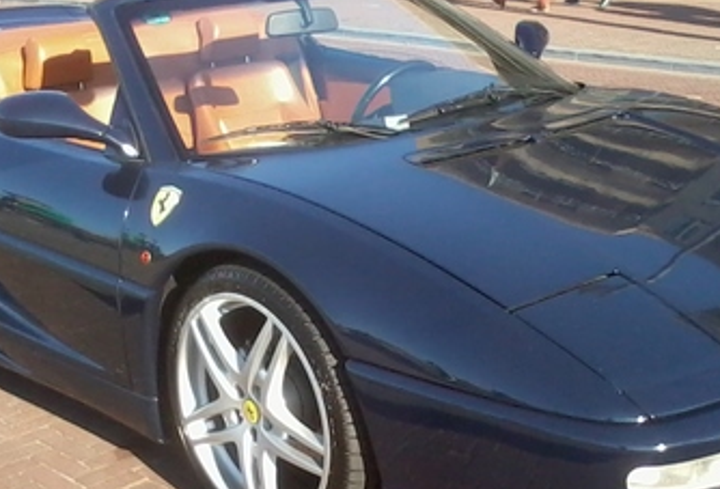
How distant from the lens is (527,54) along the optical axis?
4.46m

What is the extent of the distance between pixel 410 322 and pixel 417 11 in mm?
1831

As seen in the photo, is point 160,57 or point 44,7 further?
point 44,7

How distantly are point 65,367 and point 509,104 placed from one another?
59.7 inches

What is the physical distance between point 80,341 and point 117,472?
1.39 ft

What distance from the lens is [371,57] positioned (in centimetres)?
416

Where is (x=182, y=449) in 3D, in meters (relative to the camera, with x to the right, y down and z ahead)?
(-0.47, 0.55, 3.54)

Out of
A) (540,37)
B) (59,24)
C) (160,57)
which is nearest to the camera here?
(160,57)

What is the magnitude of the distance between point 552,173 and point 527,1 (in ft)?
48.9

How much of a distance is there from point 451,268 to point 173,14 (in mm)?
1459

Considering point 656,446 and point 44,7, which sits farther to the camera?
point 44,7

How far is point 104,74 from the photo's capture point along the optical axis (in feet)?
15.6

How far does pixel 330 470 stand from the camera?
3.09m

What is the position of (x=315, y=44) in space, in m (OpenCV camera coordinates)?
(-0.14, -0.62, 4.13)

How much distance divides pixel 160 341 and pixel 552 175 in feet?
3.65

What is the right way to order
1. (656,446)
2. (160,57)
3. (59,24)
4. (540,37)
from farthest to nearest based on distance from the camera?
(59,24), (540,37), (160,57), (656,446)

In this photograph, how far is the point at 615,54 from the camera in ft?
40.8

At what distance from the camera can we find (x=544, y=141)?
3.58 metres

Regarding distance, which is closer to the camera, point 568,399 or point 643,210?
point 568,399

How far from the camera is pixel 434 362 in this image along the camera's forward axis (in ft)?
9.13

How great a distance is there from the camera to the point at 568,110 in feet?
12.8

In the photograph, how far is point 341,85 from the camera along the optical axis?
404 centimetres

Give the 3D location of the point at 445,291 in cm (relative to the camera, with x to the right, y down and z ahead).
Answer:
(18, 10, 286)
